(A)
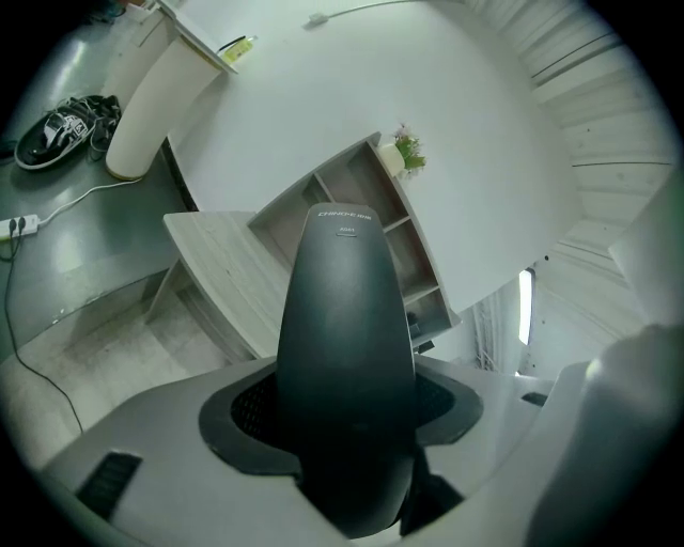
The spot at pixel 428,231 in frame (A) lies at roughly 26.8 inches from the camera.
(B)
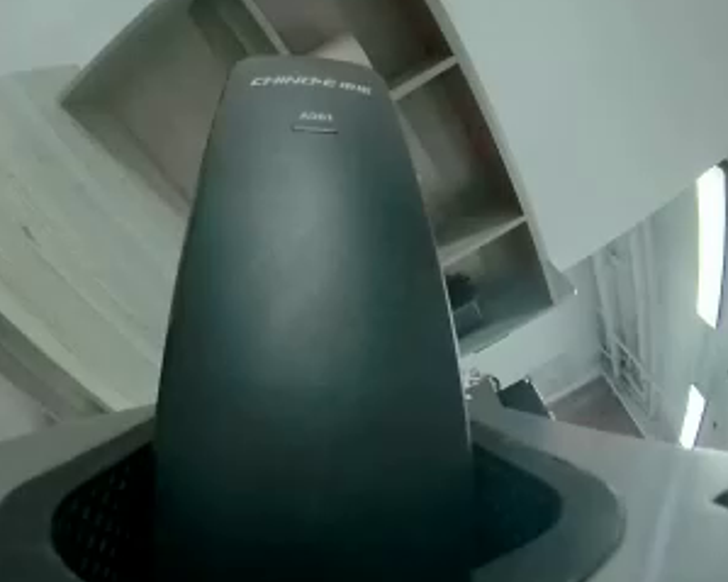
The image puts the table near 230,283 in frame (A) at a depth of 15.5 inches.
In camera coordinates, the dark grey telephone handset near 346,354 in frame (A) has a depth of 3.0 inches.
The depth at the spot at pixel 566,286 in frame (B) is 31.6 inches.
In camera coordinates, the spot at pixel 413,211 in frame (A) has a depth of 25.5 inches.
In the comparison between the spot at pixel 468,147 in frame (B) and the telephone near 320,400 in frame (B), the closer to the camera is the telephone near 320,400 in frame (B).
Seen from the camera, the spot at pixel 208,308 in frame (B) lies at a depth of 3.3 inches.
